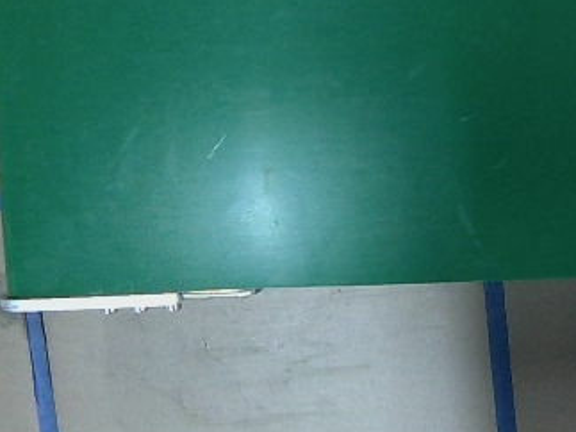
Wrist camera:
Query: How far is the surface at (139, 375) to the surface at (264, 102)? Tell me briefly.
Result: Estimated: 178 mm.
Query: depth of the surface at (264, 102)
Tell me briefly.
Result: 355 mm from the camera.
Query: Out of the surface at (573, 365) and the surface at (330, 91), which is closer in? Answer in a sentence.
Result: The closer one is the surface at (330, 91).
Query: Estimate the distance from the camera to the surface at (557, 106). Answer in a sentence.
Result: The surface at (557, 106) sits about 331 mm away.
Query: If I drew a straight line from the surface at (573, 365) to the surface at (330, 91), how long would it be? Tell me briefly.
Result: Around 190 mm, point to point.
Query: For this image, determine the depth of the surface at (405, 334). Answer in a sentence.
Result: It's about 423 mm away.
Query: which is nearer, the surface at (139, 375) or the surface at (423, 132)
Tell me briefly.
Result: Going with the surface at (423, 132).
